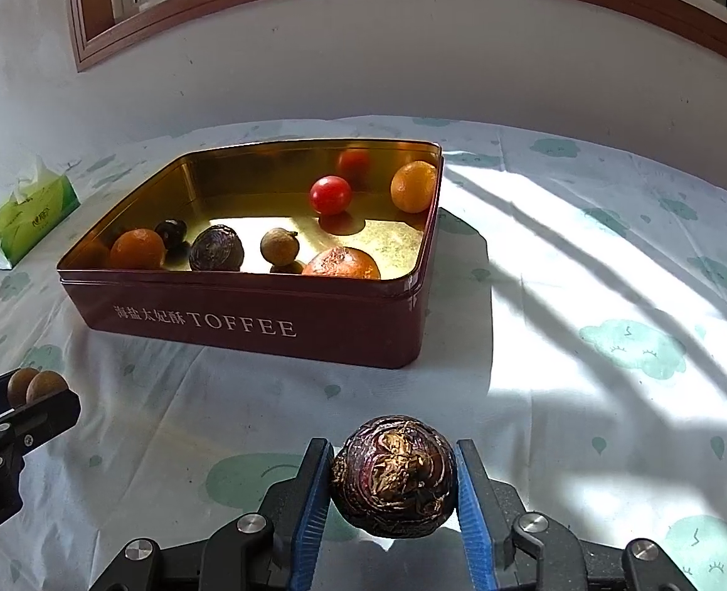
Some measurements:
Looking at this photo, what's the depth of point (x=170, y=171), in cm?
30.5 cm
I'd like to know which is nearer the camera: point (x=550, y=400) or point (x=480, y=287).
Point (x=550, y=400)
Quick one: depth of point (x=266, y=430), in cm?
15.8 cm
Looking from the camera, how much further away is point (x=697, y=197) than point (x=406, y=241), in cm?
8.4 cm
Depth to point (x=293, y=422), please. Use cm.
16.0 cm
